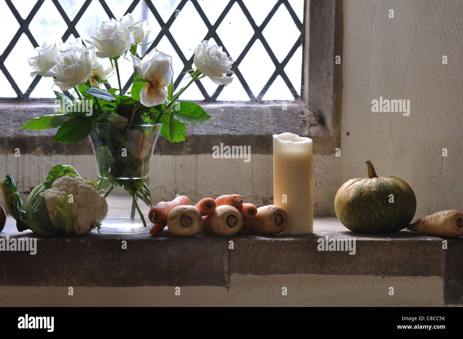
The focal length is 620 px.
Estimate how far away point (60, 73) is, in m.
1.086
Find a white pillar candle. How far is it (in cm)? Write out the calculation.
Pixel: (293, 181)
Opposite edges: (288, 132), (299, 233)
Span in the image = √((299 - 288)² + (233 - 132)²) = 102 px
True span ≈ 19.5 cm
Distance from the camera = focal length × true span / span in the image = 620 × 19.5 / 102 = 118.5 cm
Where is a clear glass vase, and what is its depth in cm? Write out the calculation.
Pixel: (125, 173)
Opposite edges: (123, 123), (126, 233)
Span in the image = √((126 - 123)² + (233 - 123)²) = 110 px
True span ≈ 20.8 cm
Distance from the camera = focal length × true span / span in the image = 620 × 20.8 / 110 = 117.2 cm
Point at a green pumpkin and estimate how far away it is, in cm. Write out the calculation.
Pixel: (375, 203)
Opposite edges: (334, 203), (416, 203)
Span in the image = 416 - 334 = 82 px
True span ≈ 15.6 cm
Distance from the camera = focal length × true span / span in the image = 620 × 15.6 / 82 = 118.0 cm
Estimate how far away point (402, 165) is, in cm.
136.6
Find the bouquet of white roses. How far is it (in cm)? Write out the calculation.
Pixel: (112, 100)
Opposite edges: (31, 74), (231, 80)
Span in the image = √((231 - 31)² + (80 - 74)²) = 200 px
True span ≈ 36.8 cm
Distance from the camera = focal length × true span / span in the image = 620 × 36.8 / 200 = 114.1 cm
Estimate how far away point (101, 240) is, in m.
1.141
